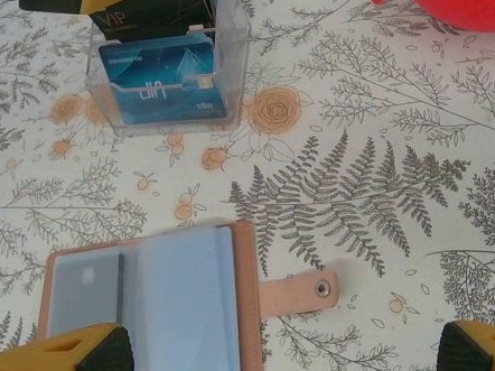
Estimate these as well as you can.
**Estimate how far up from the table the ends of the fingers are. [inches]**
7.0

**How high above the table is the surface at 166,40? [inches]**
2.0

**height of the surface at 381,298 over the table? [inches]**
0.0

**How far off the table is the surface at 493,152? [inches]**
0.0

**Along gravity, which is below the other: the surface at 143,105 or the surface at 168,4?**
surface at 143,105

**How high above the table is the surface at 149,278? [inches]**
0.6

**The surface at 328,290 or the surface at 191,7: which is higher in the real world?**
surface at 191,7

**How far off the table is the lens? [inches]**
10.8

